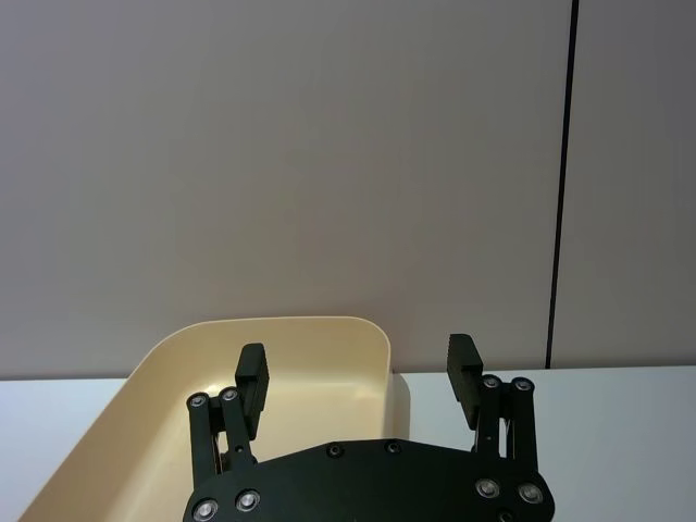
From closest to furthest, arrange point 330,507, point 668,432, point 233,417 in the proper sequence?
point 330,507 → point 233,417 → point 668,432

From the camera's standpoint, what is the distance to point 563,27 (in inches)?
10.25

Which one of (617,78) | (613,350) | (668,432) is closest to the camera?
(617,78)

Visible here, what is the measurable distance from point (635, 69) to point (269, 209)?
10.84 inches

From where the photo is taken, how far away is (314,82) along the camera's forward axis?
29.7 centimetres

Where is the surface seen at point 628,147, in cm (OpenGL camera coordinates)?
(19.3, 7.8, -29.1)

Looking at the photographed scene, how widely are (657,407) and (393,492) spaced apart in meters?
0.38

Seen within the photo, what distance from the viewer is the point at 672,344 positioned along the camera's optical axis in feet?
1.25

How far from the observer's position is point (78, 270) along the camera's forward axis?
434mm

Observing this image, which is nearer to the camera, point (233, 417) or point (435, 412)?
point (233, 417)

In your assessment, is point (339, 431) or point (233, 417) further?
point (339, 431)

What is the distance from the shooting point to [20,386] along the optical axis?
1.781 ft

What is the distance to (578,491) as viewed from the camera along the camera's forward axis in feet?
1.07

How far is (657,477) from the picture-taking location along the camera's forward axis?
326 mm

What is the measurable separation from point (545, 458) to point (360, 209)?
0.26 metres

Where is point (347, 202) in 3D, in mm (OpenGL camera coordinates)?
(1, 48, -348)

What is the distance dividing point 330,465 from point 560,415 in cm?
34.2

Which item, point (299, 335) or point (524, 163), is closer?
point (524, 163)

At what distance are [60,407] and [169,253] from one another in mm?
265

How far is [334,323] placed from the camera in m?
0.42

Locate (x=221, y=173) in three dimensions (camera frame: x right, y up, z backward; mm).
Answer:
(-102, 72, -348)

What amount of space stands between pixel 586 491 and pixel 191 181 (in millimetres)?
398

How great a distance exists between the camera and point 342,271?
1.282 feet
